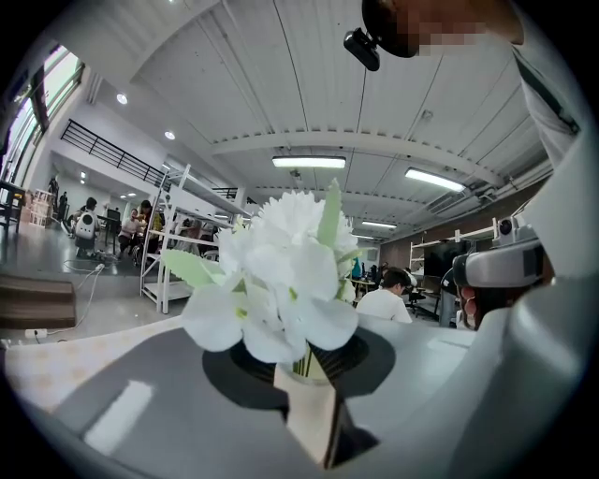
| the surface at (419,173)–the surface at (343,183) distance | 1.8 m. |
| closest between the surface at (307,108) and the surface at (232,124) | The surface at (307,108). |
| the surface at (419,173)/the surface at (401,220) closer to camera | The surface at (419,173). |
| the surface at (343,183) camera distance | 3.3 m. |
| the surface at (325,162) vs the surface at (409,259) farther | The surface at (409,259). |
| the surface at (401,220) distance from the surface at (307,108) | 4.6 m. |
